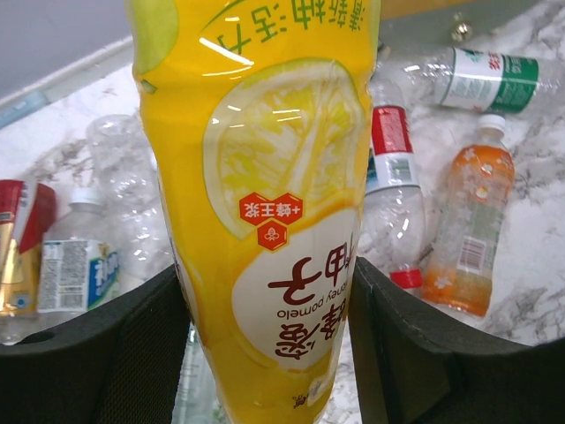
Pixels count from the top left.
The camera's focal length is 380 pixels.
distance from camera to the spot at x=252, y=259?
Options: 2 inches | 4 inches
4 inches

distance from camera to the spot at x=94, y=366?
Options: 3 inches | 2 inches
3 inches

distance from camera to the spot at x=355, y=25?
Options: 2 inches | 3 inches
3 inches

